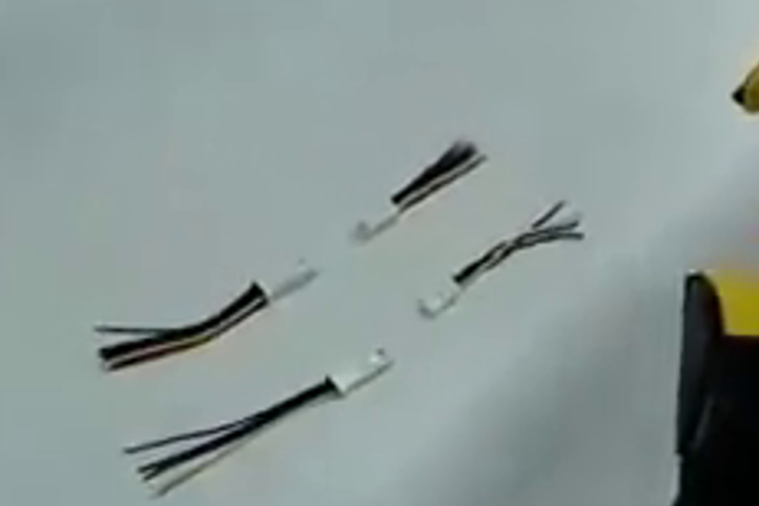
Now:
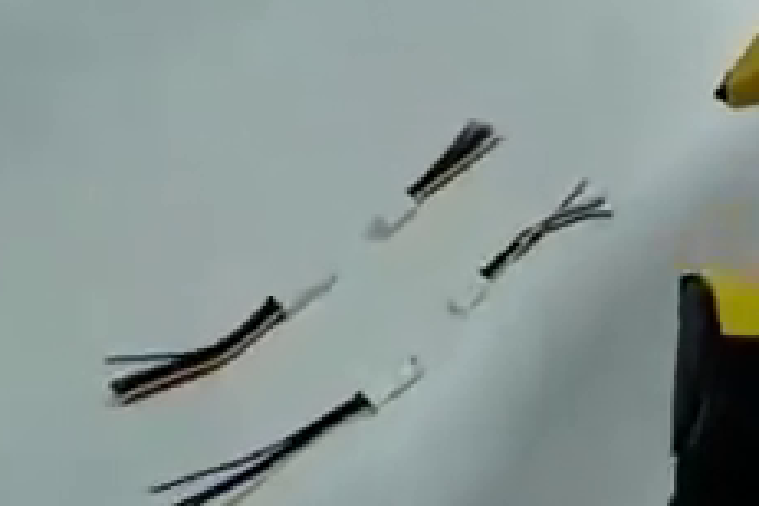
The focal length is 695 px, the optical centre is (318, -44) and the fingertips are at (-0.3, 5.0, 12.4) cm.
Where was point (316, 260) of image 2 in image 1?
[299, 254]
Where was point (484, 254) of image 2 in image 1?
[457, 262]
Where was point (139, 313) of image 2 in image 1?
[127, 294]
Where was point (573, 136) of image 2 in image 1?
[559, 156]
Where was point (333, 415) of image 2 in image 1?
[303, 396]
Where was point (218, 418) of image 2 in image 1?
[193, 388]
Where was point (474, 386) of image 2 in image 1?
[438, 381]
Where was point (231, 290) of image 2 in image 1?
[215, 277]
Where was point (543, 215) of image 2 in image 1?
[517, 231]
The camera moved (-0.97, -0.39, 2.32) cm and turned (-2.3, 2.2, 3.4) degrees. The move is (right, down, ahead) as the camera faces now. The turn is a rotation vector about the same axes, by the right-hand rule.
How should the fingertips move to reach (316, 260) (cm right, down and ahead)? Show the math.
Match in image 1: (299, 254)
Lens distortion: significant, but it mostly cancels in the depth
With the camera's turn undone = (299, 254) rotated by (2.3, -2.2, -3.4) degrees = (289, 223)
Shift in y = 223 - 260 = -37 px
Pixels from centre = 223 - (-44) = 267 px
Depth = (focal length * move down - pixels from centre * move ahead) / shift = (695 * (-0.39) - 267 * 2.32) / (-37) = (-271.05 - 619.44) / (-37) = -890.49 / (-37) = 24.1 cm
Right of the camera ≈ -0.1 cm
Down from the camera ≈ 11.3 cm
From the fingertips = (right, down, depth) - fingertips = (-0.1, 11.3, 24.1) - (-0.3, 5.0, 12.4) = (0.2, 6.3, 11.7) cm
Between the fingers? no
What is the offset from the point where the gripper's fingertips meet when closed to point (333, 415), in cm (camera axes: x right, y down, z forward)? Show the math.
Match in image 1: (303, 396)
Lens distortion: too large to triangulate
Depth by eye ≈ 19.4 cm
Right of the camera ≈ 0.5 cm
Down from the camera ≈ 15.2 cm
From the fingertips = (right, down, depth) - fingertips = (0.5, 15.2, 19.4) - (-0.3, 5.0, 12.4) = (0.8, 10.2, 7.0) cm
Between the fingers? no
